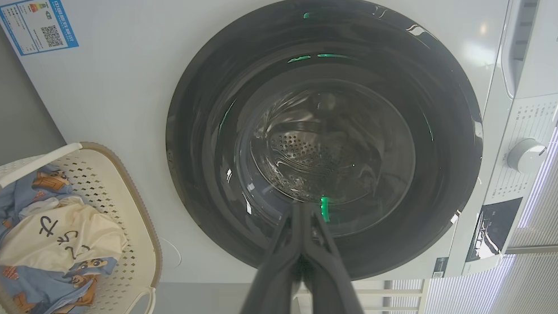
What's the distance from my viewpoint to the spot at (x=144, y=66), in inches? approximately 16.8 in
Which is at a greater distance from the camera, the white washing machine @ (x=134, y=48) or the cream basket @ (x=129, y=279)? the cream basket
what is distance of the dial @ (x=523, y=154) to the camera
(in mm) approximately 386 mm
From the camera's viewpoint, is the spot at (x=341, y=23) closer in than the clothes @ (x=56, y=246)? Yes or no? yes
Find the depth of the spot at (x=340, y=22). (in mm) approximately 335 mm
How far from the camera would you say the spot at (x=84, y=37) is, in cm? approximately 42.1 cm
